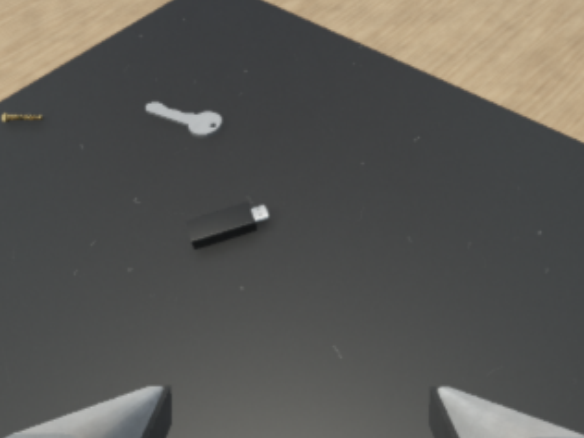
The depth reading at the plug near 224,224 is 31.7 cm.
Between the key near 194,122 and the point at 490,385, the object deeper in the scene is the key near 194,122.
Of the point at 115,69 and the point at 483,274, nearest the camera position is the point at 483,274.
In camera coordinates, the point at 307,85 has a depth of 38.8 cm.
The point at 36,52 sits 158.2 cm from the camera.
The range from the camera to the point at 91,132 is 38.6 cm.
